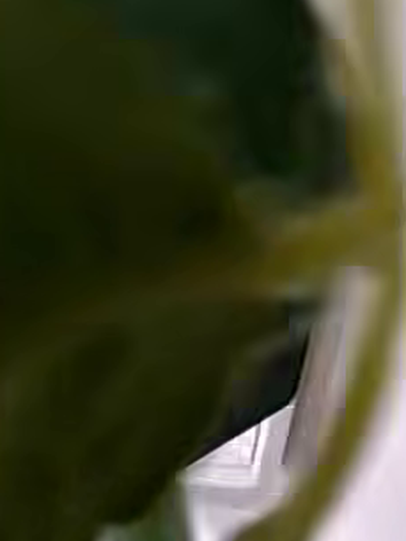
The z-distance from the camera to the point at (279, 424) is 560 mm.
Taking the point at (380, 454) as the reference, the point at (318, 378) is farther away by 95 mm.
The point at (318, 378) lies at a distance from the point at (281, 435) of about 58 mm.
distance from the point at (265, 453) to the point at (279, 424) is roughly 26 mm
